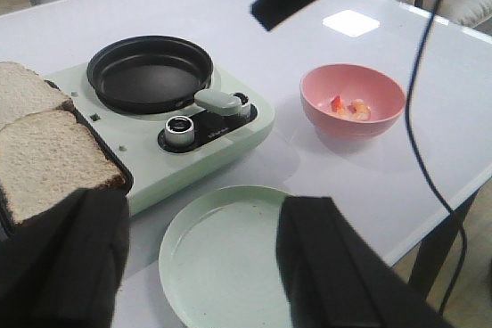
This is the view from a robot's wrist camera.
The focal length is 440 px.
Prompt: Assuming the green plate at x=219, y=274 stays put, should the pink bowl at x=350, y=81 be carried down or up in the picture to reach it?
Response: down

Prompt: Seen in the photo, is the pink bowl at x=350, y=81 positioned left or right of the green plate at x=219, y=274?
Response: right

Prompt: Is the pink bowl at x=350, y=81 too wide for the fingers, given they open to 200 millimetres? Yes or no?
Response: no

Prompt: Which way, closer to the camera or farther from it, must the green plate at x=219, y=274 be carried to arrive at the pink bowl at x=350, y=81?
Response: farther

